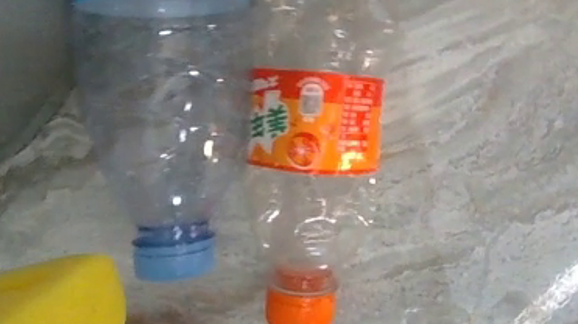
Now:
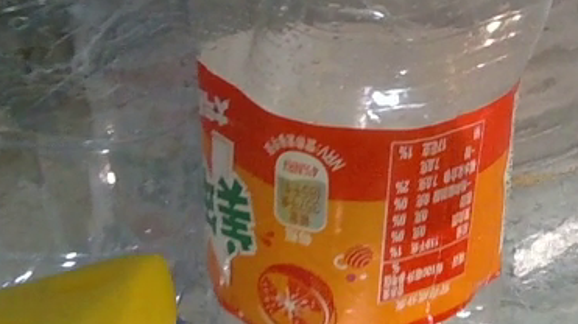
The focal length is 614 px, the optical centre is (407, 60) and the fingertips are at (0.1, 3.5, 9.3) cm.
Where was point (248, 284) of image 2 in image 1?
[282, 148]
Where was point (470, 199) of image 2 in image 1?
[369, 116]
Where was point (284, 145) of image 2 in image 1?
[306, 81]
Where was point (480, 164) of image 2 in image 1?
[373, 103]
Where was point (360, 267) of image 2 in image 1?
[330, 133]
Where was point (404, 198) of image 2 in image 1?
[347, 104]
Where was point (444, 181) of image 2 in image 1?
[361, 102]
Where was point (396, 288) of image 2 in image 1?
[342, 147]
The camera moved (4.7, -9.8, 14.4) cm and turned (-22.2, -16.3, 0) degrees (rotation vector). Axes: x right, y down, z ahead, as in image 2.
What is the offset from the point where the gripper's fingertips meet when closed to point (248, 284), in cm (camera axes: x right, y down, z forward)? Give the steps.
Match in image 1: (282, 148)
Lens distortion: small
With the camera's turn undone = (282, 148) rotated by (22.2, 16.3, 0) degrees = (460, -95)
Shift in y = -95 − 284 = -379 px
Pixels from centre = -95 − 60 = -155 px
Depth = (focal length × move down − pixels from centre × move ahead) / shift = (614 × (-9.8) − (-155) × 14.4) / (-379) = (-6017.2 − (-2232)) / (-379) = -3785.2 / (-379) = 10.0 cm
Right of the camera = (x − centre x) × depth / focal length = (248 − 407) × 10.0 / 614 = -2.6 cm
Down from the camera = (y − centre y) × depth / focal length = (284 − 60) × 10.0 / 614 = 3.6 cm
From the fingertips = (right, down, depth) − fingertips = (-2.6, 3.6, 10.0) − (0.1, 3.5, 9.3) = (-2.7, 0.1, 0.7) cm
Between the fingers? maybe
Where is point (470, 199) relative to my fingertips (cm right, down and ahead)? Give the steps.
Match in image 1: (369, 116)
Lens distortion: small
With the camera's turn undone = (369, 116) rotated by (22.2, 16.3, 0) degrees = (551, -131)
Shift in y = -131 − 199 = -330 px
Pixels from centre = -131 − 60 = -191 px
Depth = (focal length × move down − pixels from centre × move ahead) / shift = (614 × (-9.8) − (-191) × 14.4) / (-330) = (-6017.2 − (-2750.4)) / (-330) = -3266.8 / (-330) = 9.9 cm
Right of the camera = (x − centre x) × depth / focal length = (470 − 407) × 9.9 / 614 = 1.0 cm
Down from the camera = (y − centre y) × depth / focal length = (199 − 60) × 9.9 / 614 = 2.2 cm
From the fingertips = (right, down, depth) − fingertips = (1.0, 2.2, 9.9) − (0.1, 3.5, 9.3) = (0.9, -1.3, 0.6) cm
Between the fingers? maybe
